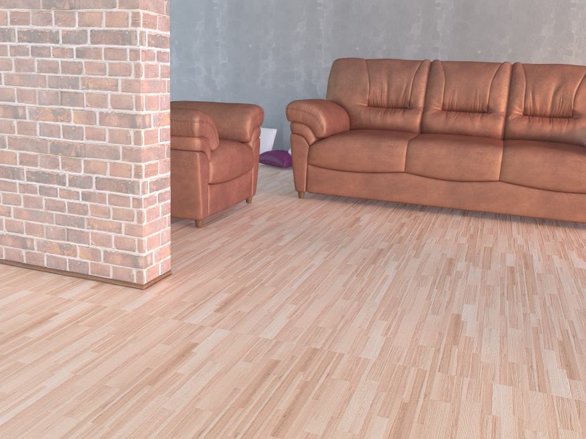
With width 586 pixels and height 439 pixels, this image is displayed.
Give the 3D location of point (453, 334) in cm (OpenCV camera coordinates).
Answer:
(53, 38, 197)

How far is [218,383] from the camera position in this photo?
1.58 meters

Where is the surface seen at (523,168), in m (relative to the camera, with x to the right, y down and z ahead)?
(1.34, -0.30, 3.48)

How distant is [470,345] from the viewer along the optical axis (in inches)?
74.6

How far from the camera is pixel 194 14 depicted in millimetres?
5808

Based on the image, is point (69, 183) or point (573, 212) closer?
point (69, 183)

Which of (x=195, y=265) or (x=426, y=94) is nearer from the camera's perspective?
(x=195, y=265)

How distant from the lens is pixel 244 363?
170 cm

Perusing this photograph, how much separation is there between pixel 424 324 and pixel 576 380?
1.64ft

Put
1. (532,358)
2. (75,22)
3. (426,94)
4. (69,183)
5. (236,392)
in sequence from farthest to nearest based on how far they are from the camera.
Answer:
(426,94) > (69,183) > (75,22) > (532,358) > (236,392)

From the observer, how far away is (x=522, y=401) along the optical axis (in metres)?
1.58

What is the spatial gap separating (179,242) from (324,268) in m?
0.75

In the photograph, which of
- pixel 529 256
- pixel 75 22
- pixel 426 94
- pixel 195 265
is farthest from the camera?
pixel 426 94

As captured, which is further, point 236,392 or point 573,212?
point 573,212

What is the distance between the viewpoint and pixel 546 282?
2545 millimetres

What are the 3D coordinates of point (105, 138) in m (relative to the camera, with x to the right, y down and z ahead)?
(-0.69, -0.29, 2.14)

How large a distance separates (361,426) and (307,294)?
2.86 ft

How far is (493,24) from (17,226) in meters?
4.16

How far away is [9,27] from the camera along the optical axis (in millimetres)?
2176

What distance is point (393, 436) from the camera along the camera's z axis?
1389 millimetres

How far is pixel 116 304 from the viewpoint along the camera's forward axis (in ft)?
6.81

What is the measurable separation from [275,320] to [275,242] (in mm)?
963

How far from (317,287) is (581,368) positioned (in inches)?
37.9
